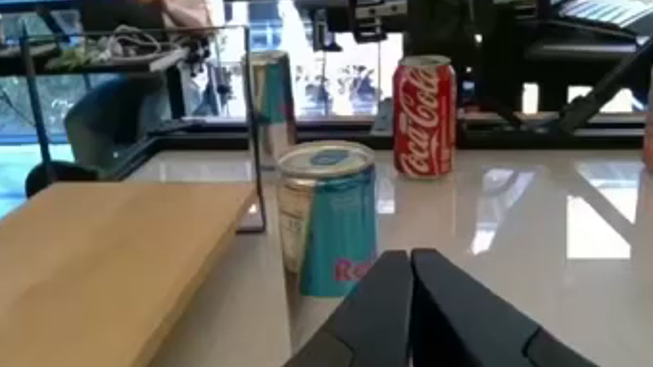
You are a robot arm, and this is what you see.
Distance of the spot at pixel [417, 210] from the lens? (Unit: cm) 58.7 centimeters or so.
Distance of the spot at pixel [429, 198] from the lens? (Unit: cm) 61.0 centimeters or so.
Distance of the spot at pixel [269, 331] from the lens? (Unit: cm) 41.5 centimeters or so.
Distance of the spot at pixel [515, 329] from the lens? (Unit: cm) 7.3 centimeters or so.
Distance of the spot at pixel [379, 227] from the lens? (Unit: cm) 55.5 centimeters or so.
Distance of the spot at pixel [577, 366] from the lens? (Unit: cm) 6.5 centimeters or so.
